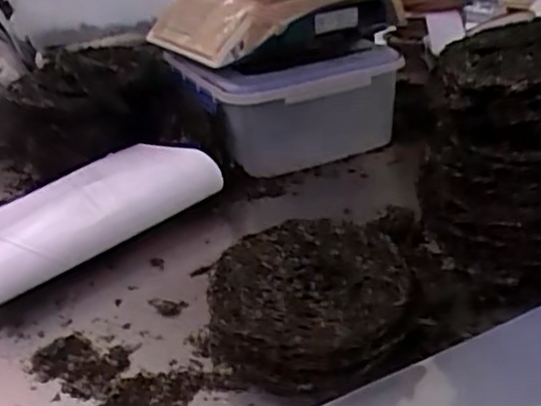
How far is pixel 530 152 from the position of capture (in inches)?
23.23

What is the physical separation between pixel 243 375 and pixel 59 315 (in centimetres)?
25.6

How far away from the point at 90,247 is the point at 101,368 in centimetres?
39.4

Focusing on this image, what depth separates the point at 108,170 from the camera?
1.029m

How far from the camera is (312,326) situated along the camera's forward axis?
1.840 ft

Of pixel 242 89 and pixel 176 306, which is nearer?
pixel 176 306

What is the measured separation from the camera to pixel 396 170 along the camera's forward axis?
991 mm

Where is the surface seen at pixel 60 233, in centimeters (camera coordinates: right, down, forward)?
(-32.8, 4.7, 102.0)

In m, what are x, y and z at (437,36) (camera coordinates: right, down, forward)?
(0.281, -0.281, 1.094)

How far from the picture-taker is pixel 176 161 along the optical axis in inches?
38.12

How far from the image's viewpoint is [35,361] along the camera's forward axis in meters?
0.658

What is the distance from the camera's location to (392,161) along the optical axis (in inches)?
40.54

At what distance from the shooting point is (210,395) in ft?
1.909

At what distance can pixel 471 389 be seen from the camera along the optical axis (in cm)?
55.9

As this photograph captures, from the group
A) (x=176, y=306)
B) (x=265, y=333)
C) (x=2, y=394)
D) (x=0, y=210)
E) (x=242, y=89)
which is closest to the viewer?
(x=265, y=333)

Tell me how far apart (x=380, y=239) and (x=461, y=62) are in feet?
0.630

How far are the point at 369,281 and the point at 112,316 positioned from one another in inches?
11.61

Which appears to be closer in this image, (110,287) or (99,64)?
(110,287)

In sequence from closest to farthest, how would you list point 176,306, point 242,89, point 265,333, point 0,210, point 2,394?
point 265,333 < point 2,394 < point 176,306 < point 242,89 < point 0,210

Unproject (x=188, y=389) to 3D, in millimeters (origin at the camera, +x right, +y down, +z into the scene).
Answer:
(-74, 169, 591)

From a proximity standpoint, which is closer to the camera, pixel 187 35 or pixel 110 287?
pixel 110 287

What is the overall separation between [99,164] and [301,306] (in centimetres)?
56.0

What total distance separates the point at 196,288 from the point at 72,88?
482mm
